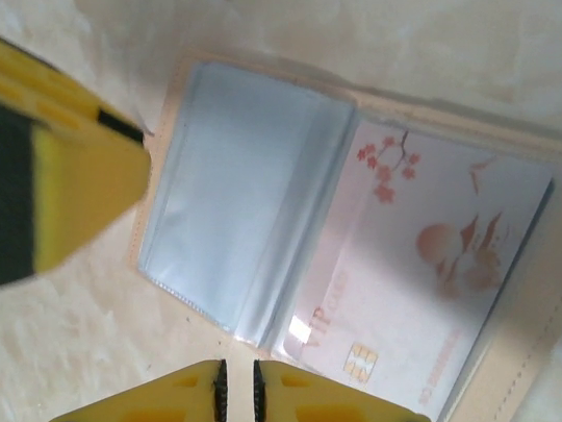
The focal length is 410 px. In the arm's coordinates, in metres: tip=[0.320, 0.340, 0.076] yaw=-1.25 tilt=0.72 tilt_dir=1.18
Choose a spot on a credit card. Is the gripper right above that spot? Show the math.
Credit card: pixel (426, 283)
Where the gripper would land: (330, 327)
Error right in the picture ~ 0.031 m
Error up in the picture ~ 0.017 m
Picture right, in the arm's axes = (cos(yaw), sin(yaw)) = (cos(-1.25), sin(-1.25)) = (0.315, -0.949)
Picture up, in the arm's axes = (-sin(yaw), cos(yaw)) = (0.949, 0.315)
Move = error right * picture right + error up * picture up = 0.031 * (0.315, -0.949) + 0.017 * (0.949, 0.315) = (0.026, -0.024) m
New position = tip + move = (0.320, 0.340) + (0.026, -0.024) = (0.346, 0.316) m
Distance to move = sqrt(0.026**2 + (-0.024)**2) = 0.035 m
Lined up (within 0.02 m)? 0.035 >= 0.02, so no
